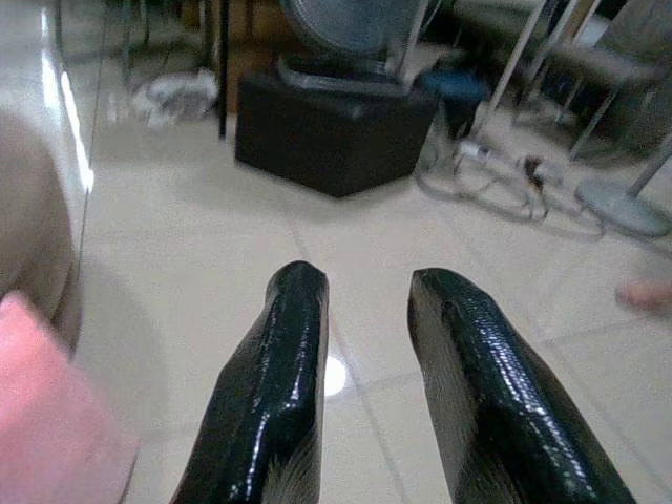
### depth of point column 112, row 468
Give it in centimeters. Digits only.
62.5

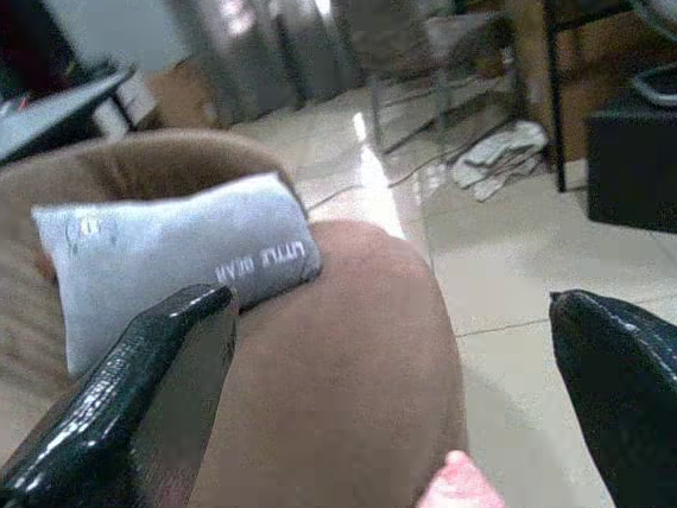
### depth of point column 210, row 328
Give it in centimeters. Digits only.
8.7

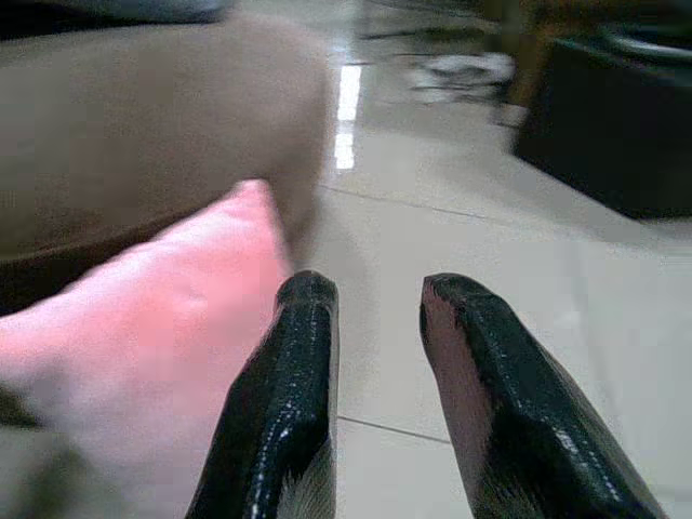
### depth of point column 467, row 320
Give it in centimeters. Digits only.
7.2

